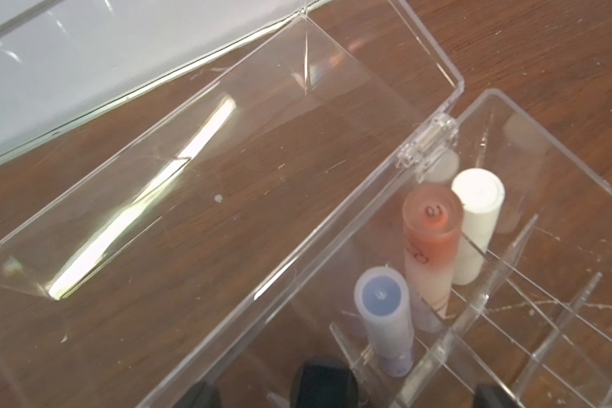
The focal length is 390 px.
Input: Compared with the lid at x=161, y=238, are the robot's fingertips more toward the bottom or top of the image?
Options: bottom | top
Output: bottom
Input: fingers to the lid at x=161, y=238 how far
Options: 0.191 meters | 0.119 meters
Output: 0.191 meters
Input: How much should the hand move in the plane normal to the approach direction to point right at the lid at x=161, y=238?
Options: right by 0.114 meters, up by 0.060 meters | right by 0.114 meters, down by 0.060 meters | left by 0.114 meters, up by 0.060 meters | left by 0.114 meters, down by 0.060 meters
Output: left by 0.114 meters, down by 0.060 meters
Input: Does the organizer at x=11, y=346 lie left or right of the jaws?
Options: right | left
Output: left
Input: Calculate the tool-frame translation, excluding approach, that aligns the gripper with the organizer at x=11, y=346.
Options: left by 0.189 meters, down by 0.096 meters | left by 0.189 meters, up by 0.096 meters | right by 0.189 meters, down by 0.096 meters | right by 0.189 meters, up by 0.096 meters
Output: left by 0.189 meters, down by 0.096 meters
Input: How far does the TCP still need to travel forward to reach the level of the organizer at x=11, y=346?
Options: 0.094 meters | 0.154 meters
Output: 0.094 meters
